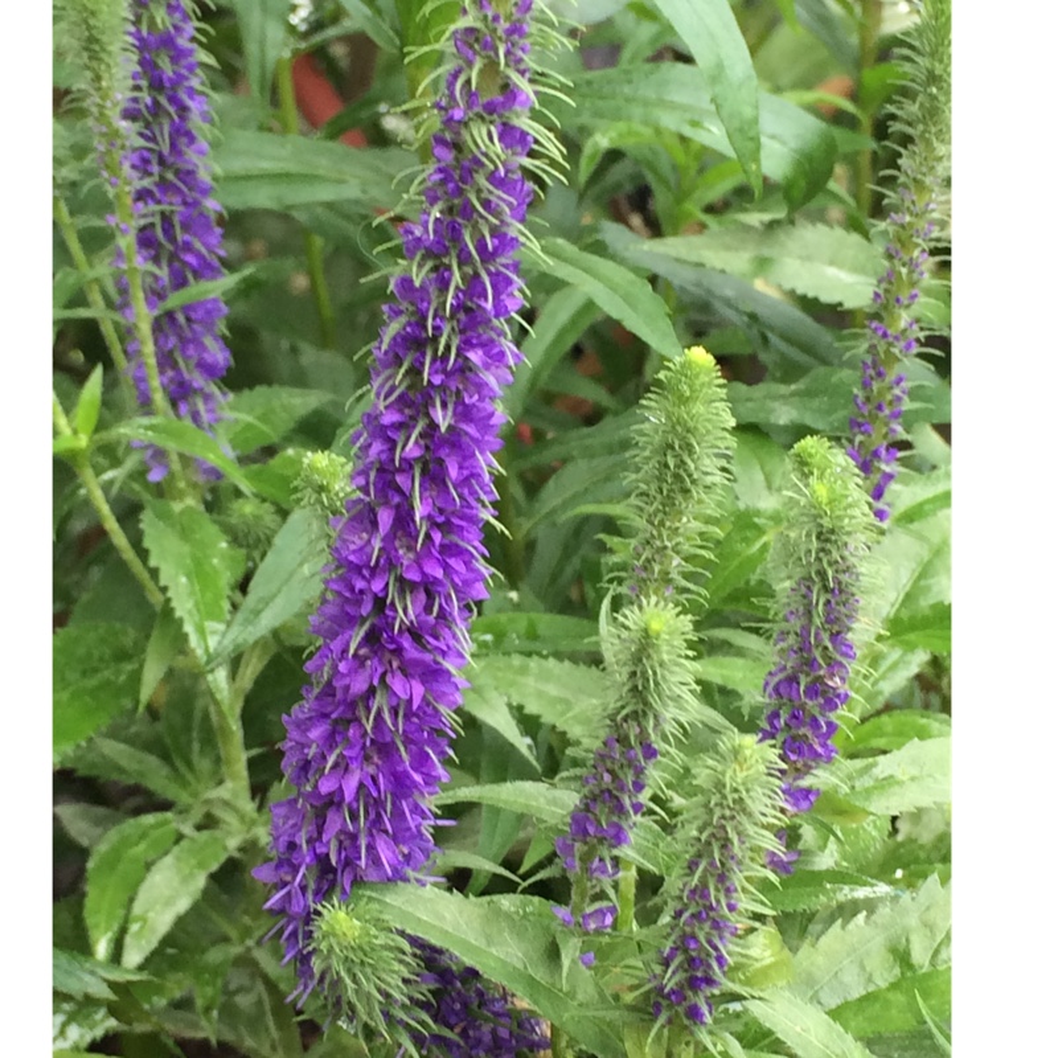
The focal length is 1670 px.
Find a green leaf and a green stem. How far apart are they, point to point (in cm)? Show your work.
Green leaf: at (702, 124), depth ~ 25.0 cm
Green stem: at (310, 236), depth ~ 29.2 cm
Difference across the image ~ 6.5 cm
Depth difference = 29.2 - 25.0 = 4.2 cm
Total distance = sqrt(difference across the image**2 + depth difference**2) = sqrt(6.5**2 + 4.2**2) = 7.7 cm
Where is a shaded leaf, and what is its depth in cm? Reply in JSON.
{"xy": [279, 583], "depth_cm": 21.4}
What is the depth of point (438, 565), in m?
0.186
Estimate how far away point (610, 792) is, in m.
0.187
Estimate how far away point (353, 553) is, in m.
0.186
